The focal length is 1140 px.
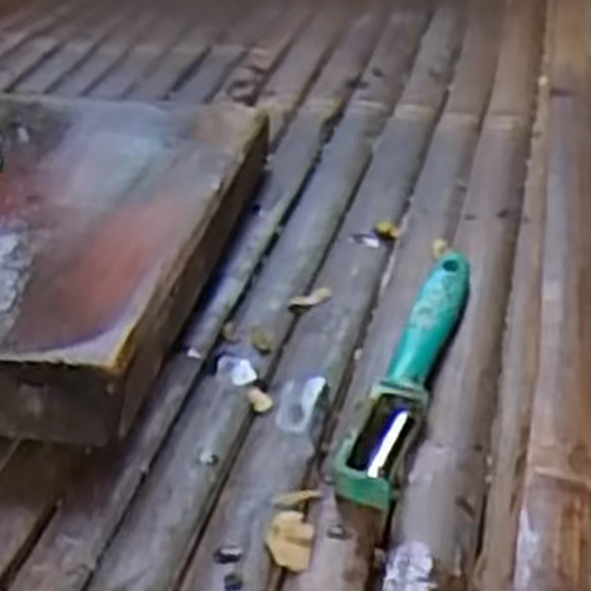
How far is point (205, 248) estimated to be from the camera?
1.745 feet

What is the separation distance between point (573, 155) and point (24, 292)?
328 mm

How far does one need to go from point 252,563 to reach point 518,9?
2.223 feet

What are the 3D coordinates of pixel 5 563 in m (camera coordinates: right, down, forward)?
(-0.100, 0.093, 0.386)

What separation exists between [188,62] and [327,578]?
56.0 centimetres

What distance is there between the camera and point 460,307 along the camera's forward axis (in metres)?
0.515

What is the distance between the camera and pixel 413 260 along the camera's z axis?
22.77 inches

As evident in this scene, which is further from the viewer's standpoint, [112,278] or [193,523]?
[112,278]

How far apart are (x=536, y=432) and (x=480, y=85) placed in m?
0.404

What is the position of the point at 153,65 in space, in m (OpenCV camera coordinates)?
(-0.107, -0.174, 0.857)

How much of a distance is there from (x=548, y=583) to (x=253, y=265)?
0.840 feet

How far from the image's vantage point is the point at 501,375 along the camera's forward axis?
482 mm

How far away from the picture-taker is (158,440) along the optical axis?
444 mm

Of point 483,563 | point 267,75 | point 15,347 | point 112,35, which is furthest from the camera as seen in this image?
point 112,35

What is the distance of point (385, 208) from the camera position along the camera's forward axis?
0.628 m

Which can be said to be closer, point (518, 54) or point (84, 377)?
point (84, 377)

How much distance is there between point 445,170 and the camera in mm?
671

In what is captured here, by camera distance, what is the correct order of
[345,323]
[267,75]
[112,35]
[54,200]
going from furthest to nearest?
[112,35], [267,75], [54,200], [345,323]

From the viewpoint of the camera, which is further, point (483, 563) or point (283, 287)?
point (283, 287)

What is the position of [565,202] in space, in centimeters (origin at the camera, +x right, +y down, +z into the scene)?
(13.8, -4.8, 59.5)

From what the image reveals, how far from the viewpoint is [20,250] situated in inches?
20.86

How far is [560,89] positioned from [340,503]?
0.447 m

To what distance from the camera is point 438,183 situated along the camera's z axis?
0.653 meters
